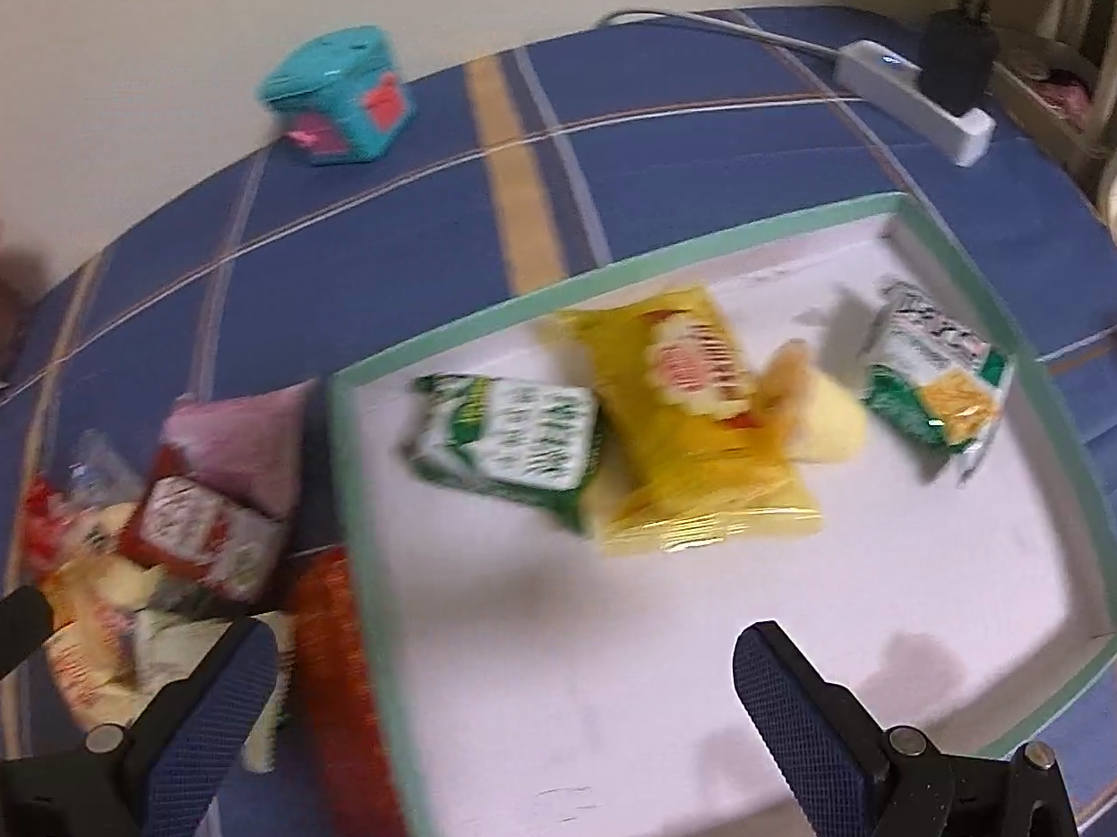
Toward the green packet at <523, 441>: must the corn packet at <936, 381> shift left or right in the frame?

left

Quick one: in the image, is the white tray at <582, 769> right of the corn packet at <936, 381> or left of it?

left

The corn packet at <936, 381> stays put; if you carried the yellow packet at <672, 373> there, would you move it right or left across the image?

right

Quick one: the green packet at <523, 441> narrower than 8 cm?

Yes.

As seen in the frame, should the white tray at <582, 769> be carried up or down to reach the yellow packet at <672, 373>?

up

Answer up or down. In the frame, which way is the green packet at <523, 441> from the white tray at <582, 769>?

up

